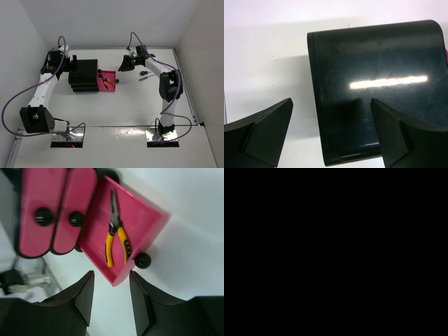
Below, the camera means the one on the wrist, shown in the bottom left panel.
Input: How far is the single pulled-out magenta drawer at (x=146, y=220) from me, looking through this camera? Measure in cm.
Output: 24.7 cm.
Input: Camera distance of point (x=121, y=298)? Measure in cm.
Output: 32.9 cm.
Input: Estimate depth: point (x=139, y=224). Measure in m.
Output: 0.256 m.
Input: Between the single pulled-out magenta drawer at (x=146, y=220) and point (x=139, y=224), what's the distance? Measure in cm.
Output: 1.6 cm.
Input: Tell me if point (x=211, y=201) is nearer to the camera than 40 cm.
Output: Yes.
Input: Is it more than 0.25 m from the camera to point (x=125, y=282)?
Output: Yes.
